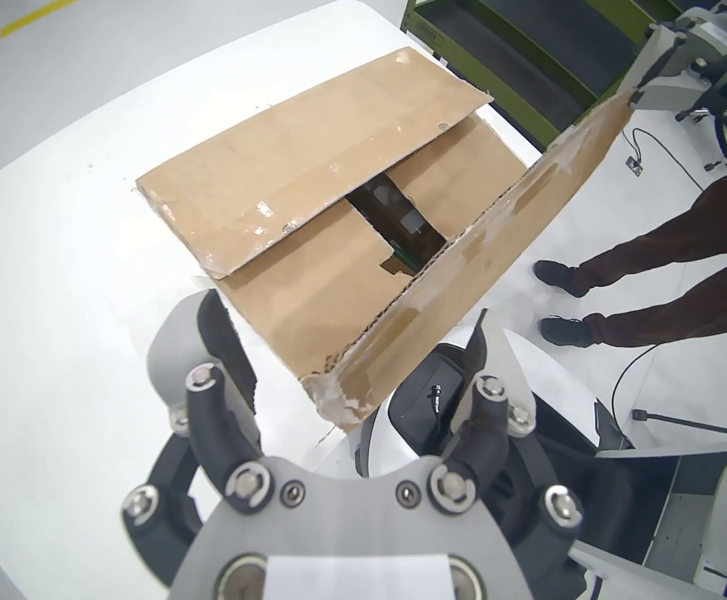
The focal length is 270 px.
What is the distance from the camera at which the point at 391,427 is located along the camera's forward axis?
62.4 centimetres

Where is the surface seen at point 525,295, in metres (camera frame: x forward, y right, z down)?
(1.187, 0.766, -0.038)

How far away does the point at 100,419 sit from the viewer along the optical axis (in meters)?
0.289

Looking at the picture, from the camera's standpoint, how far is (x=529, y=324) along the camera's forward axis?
116.2cm

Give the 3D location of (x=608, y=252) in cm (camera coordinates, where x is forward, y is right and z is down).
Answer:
(103.0, 101.9, -20.5)

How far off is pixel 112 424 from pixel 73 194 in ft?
1.021

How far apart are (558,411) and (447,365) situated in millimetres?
289

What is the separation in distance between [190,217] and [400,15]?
2.202 m

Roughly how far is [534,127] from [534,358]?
69.8 centimetres

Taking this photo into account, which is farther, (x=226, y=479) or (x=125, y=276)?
(x=125, y=276)

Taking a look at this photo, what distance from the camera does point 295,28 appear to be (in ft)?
1.601

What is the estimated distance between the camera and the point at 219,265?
0.181 meters

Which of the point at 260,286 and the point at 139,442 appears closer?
the point at 260,286

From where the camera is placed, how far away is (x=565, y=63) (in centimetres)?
89.3

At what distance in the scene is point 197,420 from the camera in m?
0.070

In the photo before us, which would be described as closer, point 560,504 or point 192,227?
point 560,504

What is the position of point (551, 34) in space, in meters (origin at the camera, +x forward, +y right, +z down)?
(0.889, 0.729, -0.994)

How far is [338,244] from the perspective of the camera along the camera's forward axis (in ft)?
0.706

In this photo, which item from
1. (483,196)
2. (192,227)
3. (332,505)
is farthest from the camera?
(483,196)

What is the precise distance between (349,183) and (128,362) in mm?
325

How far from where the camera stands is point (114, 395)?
298mm

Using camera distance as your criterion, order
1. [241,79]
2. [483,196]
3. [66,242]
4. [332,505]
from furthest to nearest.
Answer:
1. [241,79]
2. [66,242]
3. [483,196]
4. [332,505]

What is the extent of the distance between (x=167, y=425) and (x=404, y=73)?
460 millimetres
